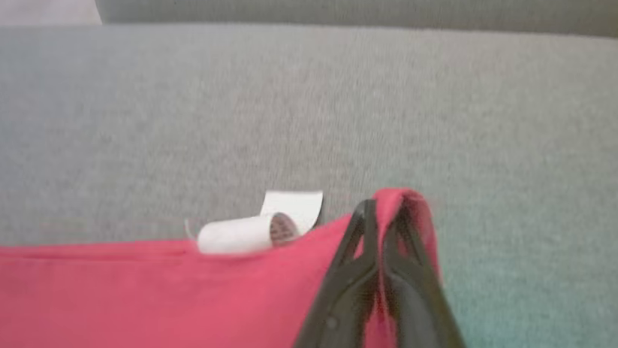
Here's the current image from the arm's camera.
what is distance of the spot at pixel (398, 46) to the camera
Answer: 0.217 metres
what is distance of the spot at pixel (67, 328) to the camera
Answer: 0.150 metres
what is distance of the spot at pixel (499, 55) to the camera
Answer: 0.202 metres
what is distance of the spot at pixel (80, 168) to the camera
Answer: 0.191 metres
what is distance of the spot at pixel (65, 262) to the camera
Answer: 0.165 metres
